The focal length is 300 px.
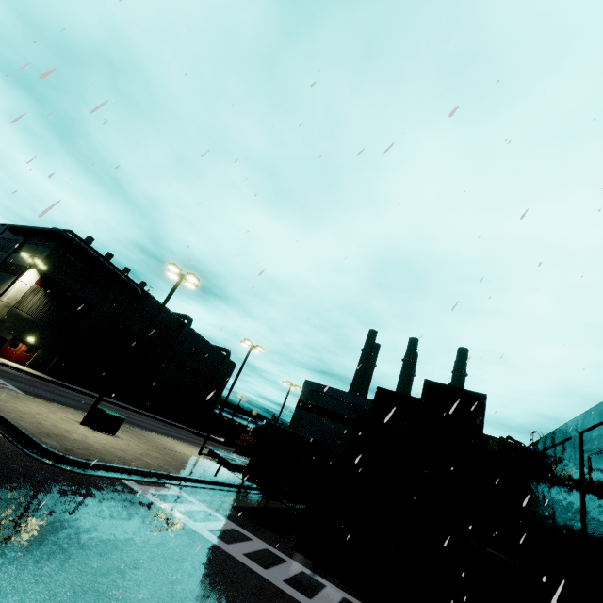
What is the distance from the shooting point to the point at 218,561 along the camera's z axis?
7.80 metres

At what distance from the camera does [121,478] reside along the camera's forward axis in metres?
10.8

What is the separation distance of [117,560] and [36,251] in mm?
41973

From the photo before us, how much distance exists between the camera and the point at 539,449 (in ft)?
76.8

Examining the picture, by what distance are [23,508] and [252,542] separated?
6992 mm

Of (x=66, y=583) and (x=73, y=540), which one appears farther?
(x=73, y=540)

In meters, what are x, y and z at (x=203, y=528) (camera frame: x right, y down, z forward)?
(-3.15, 7.24, 9.63)

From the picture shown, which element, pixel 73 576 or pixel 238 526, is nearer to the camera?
pixel 73 576

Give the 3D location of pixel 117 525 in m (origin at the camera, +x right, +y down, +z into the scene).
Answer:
(-4.48, 5.44, 7.33)

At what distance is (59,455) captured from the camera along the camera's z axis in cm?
959

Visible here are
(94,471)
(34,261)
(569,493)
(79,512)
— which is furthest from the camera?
(34,261)

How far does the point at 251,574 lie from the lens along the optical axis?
7.88 m

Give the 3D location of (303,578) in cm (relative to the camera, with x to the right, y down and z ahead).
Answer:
(7, 843, 920)

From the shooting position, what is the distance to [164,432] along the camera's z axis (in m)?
32.0

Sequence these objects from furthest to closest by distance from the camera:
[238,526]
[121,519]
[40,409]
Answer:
[40,409]
[238,526]
[121,519]

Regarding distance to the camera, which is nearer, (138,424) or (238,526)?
(238,526)

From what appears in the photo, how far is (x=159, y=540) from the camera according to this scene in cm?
752

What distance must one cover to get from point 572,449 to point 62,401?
113 feet

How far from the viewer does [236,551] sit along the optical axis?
8922mm

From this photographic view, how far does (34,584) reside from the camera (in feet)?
14.5

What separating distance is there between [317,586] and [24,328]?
128ft

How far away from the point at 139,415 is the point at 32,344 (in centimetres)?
1461

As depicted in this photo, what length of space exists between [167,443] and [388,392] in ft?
56.2
